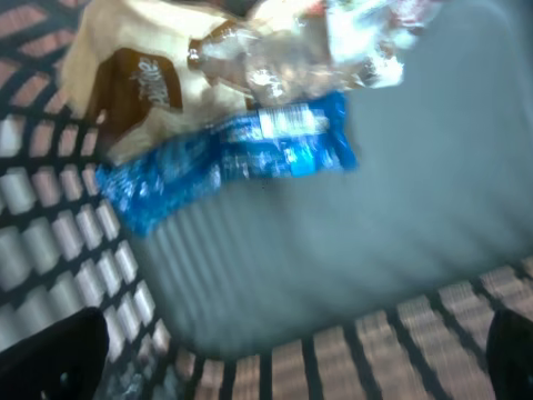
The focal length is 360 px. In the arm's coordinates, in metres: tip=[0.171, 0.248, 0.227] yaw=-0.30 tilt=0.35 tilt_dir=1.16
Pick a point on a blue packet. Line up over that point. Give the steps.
Blue packet: at (280, 142)
Spot straight below the gripper: (280, 213)
Error right in the image ≈ -0.001 m
Error up in the image ≈ 0.057 m
Image right, in the arm's axes = (cos(yaw), sin(yaw)) = (cos(-0.30), sin(-0.30)) = (0.955, -0.296)
Image up, in the arm's axes = (-sin(yaw), cos(yaw)) = (0.296, 0.955)
Move = error right * image right + error up * image up = -0.001 * (0.955, -0.296) + 0.057 * (0.296, 0.955) = (0.016, 0.055) m
Target = tip + move = (0.171, 0.248) + (0.016, 0.055) = (0.187, 0.303) m
Length of the move = sqrt(0.016^2 + 0.055^2) = 0.057 m
Lined up before the move (within 0.02 m)? 0.057 >= 0.02, so no
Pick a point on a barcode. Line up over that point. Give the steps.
Barcode: at (287, 121)
Spot straight below the gripper: (280, 213)
Error right in the image ≈ 0.004 m
Error up in the image ≈ 0.072 m
Image right, in the arm's axes = (cos(yaw), sin(yaw)) = (cos(-0.30), sin(-0.30)) = (0.955, -0.296)
Image up, in the arm's axes = (-sin(yaw), cos(yaw)) = (0.296, 0.955)
Move = error right * image right + error up * image up = 0.004 * (0.955, -0.296) + 0.072 * (0.296, 0.955) = (0.025, 0.068) m
Target = tip + move = (0.171, 0.248) + (0.025, 0.068) = (0.196, 0.316) m
Length of the move = sqrt(0.025^2 + 0.068^2) = 0.072 m
Lined up before the move (within 0.02 m)? 0.072 >= 0.02, so no
